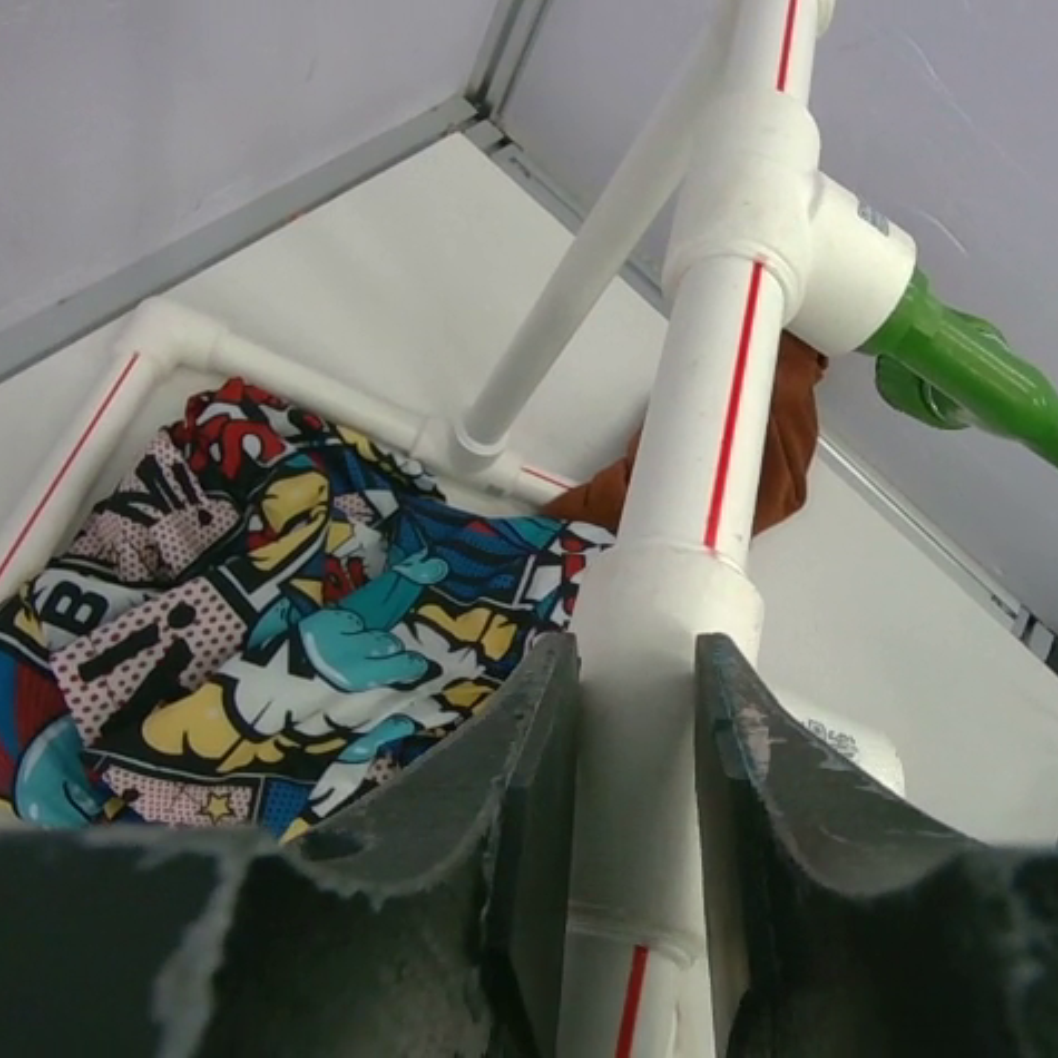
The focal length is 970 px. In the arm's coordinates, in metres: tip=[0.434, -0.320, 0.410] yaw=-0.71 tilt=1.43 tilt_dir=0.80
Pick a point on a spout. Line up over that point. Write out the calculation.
Spout: pixel (956, 379)
Where the gripper would land: (621, 657)
Gap right in the image ≈ 0.111 m
Gap up in the image ≈ 0.111 m
Image right, in the arm's axes = (cos(yaw), sin(yaw)) = (cos(-0.71), sin(-0.71)) = (0.758, -0.652)
Image up, in the arm's axes = (-sin(yaw), cos(yaw)) = (0.652, 0.758)
Move = gap right * image right + gap up * image up = 0.111 * (0.758, -0.652) + 0.111 * (0.652, 0.758) = (0.157, 0.012) m
Goal = tip + move = (0.434, -0.320) + (0.157, 0.012) = (0.591, -0.308) m
Distance to move = sqrt(0.157^2 + 0.012^2) = 0.157 m
Lined up before the move (within 0.02 m)? 0.157 >= 0.02, so no
